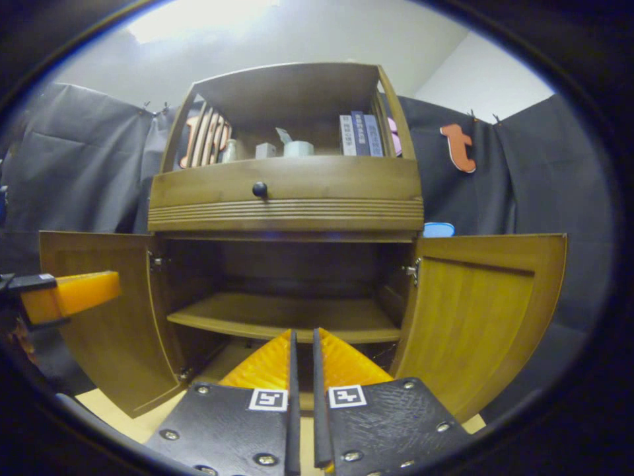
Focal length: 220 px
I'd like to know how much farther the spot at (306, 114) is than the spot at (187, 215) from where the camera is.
It's 380 millimetres deeper.
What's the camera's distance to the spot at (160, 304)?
Looks like 348 millimetres.
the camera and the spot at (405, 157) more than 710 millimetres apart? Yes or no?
No.
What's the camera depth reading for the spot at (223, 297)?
Roughly 556 millimetres from the viewpoint.
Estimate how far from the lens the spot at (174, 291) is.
I'd estimate 407 millimetres.
